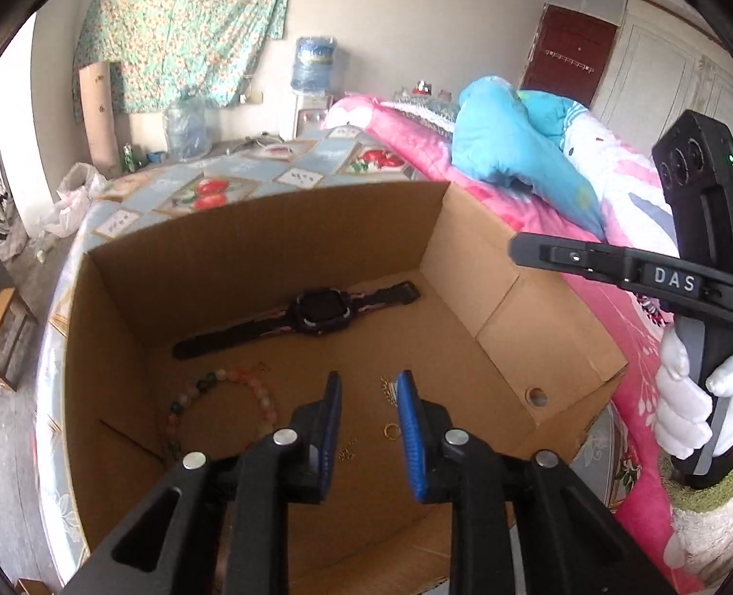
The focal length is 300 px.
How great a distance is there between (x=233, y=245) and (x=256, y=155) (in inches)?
15.02

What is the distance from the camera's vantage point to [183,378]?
0.629ft

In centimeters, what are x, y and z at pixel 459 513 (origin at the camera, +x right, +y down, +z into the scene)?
(2.1, 4.7, 5.1)

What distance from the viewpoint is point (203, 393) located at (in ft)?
0.62

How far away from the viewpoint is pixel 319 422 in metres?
0.08

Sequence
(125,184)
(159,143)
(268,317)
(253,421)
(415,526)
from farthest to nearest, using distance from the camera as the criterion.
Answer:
1. (159,143)
2. (125,184)
3. (268,317)
4. (253,421)
5. (415,526)

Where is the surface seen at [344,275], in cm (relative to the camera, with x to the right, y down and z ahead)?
(-2.0, -2.0, 26.6)

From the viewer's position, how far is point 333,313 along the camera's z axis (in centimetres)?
24.7

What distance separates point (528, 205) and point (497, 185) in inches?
2.62

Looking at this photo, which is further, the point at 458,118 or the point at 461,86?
the point at 461,86

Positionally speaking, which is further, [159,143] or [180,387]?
[159,143]

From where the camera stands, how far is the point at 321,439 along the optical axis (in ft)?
0.25

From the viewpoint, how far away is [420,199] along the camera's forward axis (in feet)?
0.82

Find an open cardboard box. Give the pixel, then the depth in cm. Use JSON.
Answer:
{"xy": [463, 256], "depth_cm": 26.2}

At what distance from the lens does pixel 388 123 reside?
605 millimetres

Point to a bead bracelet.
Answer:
(221, 406)

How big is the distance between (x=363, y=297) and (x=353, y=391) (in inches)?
3.62

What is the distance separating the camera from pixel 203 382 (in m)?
0.19

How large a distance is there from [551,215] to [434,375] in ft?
1.47
